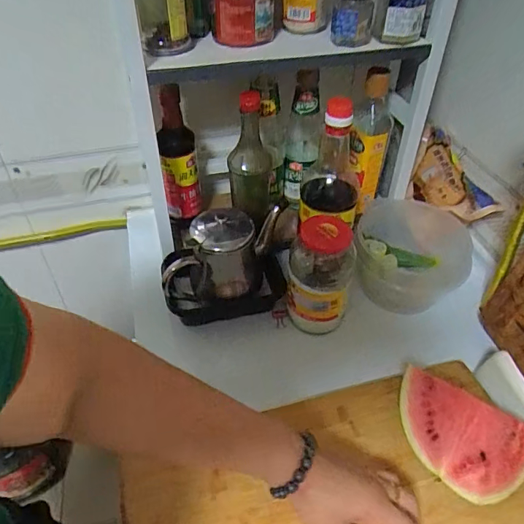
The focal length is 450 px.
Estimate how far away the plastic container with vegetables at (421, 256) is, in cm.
68.3
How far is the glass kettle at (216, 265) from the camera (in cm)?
65.2
